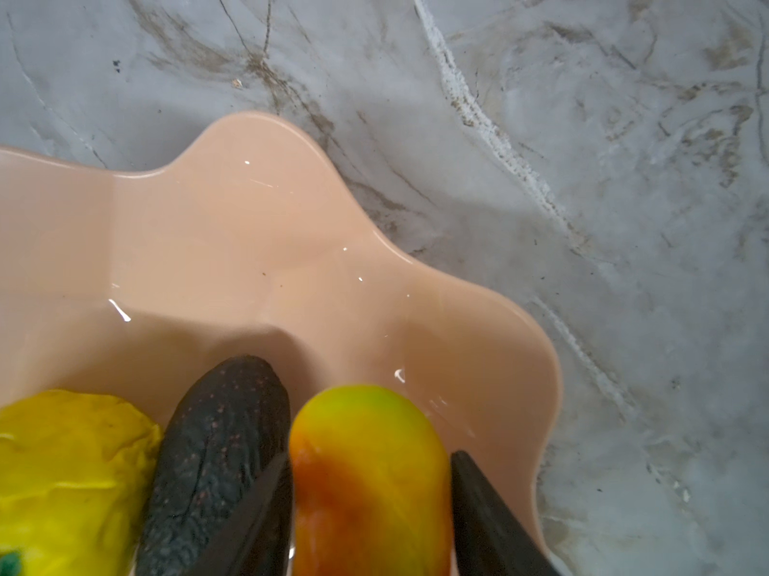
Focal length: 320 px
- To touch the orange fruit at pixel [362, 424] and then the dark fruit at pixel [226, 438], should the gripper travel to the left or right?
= left
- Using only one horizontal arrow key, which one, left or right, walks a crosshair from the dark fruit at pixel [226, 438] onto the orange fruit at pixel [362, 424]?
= right
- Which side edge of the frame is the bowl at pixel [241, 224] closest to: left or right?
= left
